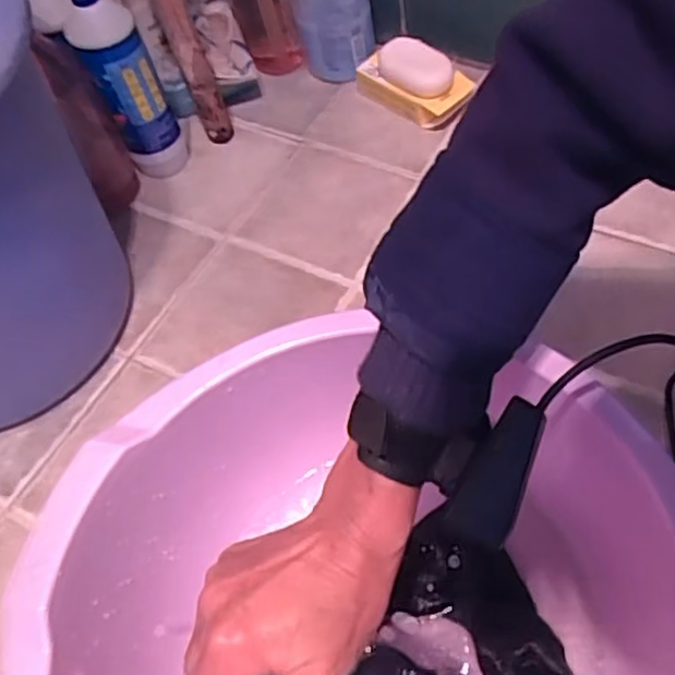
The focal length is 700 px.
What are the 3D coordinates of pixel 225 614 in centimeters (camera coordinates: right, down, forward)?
(-4.8, 12.1, 32.5)

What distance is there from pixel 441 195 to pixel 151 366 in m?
0.40

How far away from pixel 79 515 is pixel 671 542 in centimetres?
31.9

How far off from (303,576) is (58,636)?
147 millimetres

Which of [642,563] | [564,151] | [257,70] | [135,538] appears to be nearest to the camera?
[564,151]

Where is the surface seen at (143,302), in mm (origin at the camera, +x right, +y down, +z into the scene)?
(-176, -34, 672)

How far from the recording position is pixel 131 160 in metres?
0.72

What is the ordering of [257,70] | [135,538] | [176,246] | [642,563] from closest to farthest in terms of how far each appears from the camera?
1. [642,563]
2. [135,538]
3. [176,246]
4. [257,70]

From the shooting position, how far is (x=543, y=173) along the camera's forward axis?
26.2cm

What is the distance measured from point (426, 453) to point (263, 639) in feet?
0.35

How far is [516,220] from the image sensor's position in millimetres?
274

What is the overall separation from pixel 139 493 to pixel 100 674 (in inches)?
3.77

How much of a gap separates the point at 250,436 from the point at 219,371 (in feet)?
0.21

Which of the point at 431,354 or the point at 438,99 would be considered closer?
the point at 431,354

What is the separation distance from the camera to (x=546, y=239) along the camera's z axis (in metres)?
0.28

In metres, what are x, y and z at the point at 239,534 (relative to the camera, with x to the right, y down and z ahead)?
(-0.069, 0.142, 0.534)

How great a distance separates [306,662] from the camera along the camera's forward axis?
319 millimetres

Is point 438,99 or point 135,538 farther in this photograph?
point 438,99

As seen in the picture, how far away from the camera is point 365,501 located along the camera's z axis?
0.33m

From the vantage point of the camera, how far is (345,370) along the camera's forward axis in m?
0.49

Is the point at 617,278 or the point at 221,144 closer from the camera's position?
the point at 617,278

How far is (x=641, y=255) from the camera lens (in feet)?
1.94

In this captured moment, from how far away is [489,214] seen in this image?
0.901ft
